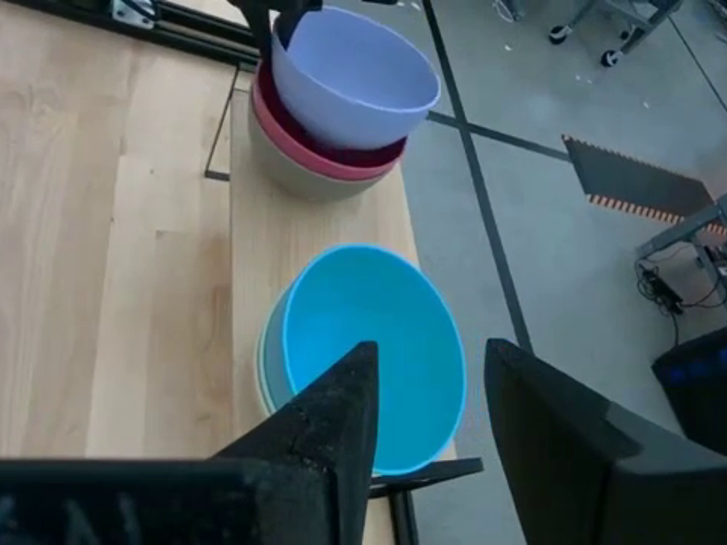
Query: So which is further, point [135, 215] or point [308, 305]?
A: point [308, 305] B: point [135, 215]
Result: B
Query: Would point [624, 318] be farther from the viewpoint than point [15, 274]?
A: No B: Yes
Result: B
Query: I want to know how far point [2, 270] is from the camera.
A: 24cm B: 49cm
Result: B
